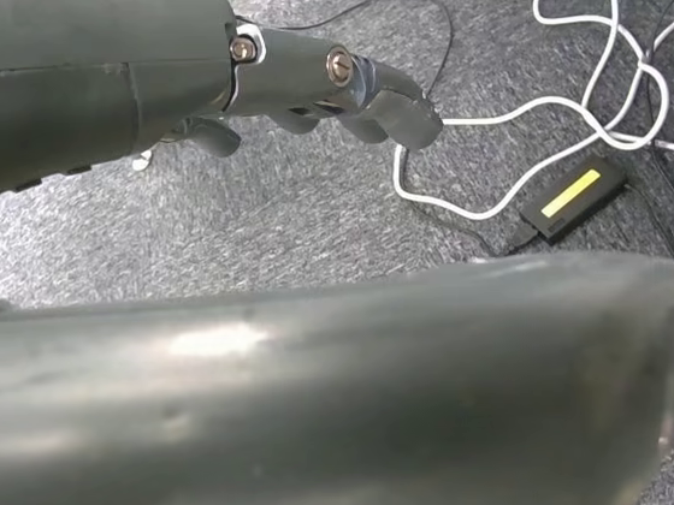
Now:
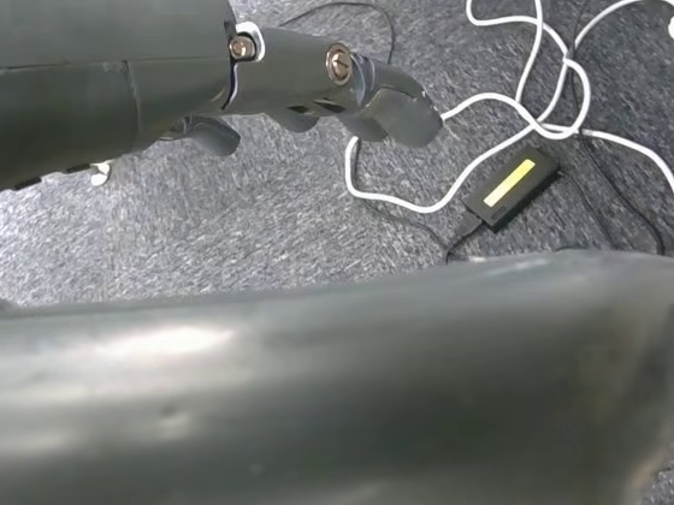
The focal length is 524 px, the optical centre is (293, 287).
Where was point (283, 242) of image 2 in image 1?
[324, 240]
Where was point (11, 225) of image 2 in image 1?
[51, 205]
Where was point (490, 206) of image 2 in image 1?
[548, 216]
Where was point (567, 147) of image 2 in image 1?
[636, 158]
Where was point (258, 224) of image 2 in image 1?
[299, 219]
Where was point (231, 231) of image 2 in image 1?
[271, 225]
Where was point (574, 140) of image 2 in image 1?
[645, 151]
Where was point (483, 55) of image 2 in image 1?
[548, 56]
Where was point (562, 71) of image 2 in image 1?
[636, 76]
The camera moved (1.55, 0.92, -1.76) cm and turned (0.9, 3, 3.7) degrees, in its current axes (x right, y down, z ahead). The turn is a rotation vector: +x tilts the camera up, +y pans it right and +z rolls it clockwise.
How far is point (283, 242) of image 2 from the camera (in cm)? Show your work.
Match in image 1: (324, 240)
Lens distortion: small
Without the rotation = (324, 240) rotated by (-0.9, -3, -3.7) degrees = (294, 247)
Shift in x = 294 - 283 = 11 px
Pixels from centre = 294 - 293 = 1 px
Depth = (focal length * move right - pixels from centre * move ahead) / shift = (524 * 1.55 - 1 * (-1.76)) / 11 = (812.2 - (-1.76)) / 11 = 813.96 / 11 = 74.0 cm
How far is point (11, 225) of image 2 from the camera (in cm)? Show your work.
Match in image 1: (51, 205)
Lens distortion: small
Without the rotation = (51, 205) rotated by (-0.9, -3, -3.7) degrees = (13, 228)
Shift in y = 228 - 225 = 3 px, too small to triangulate
Estimated depth: about 110.2 cm
